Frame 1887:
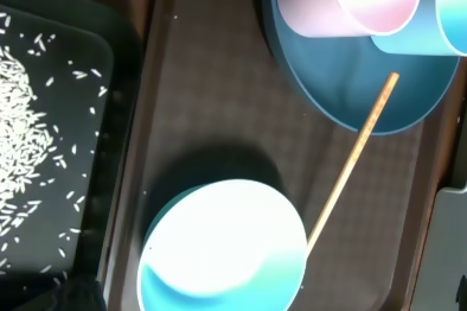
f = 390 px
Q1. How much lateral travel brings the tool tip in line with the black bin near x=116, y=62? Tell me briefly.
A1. Should be 4.0 inches to the left.

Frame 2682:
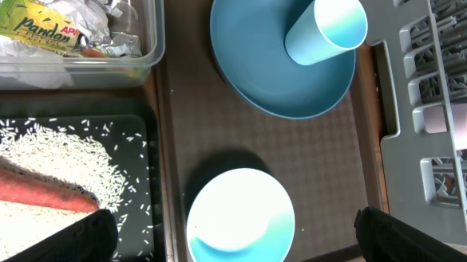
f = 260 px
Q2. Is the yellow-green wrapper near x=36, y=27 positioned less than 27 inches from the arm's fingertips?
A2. Yes

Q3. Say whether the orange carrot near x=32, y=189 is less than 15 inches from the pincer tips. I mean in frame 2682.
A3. Yes

